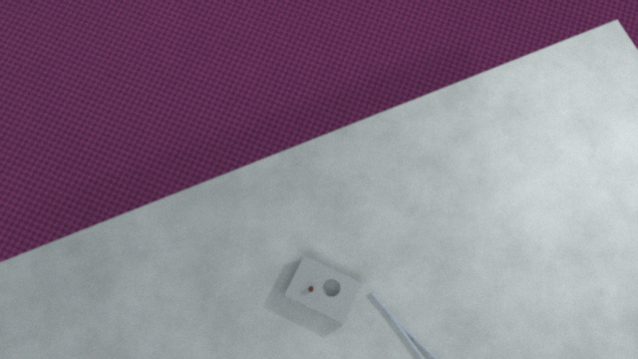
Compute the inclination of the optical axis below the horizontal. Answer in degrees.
72 deg
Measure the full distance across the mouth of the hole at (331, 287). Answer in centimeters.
2 cm
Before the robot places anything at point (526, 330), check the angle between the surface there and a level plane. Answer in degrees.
0 deg
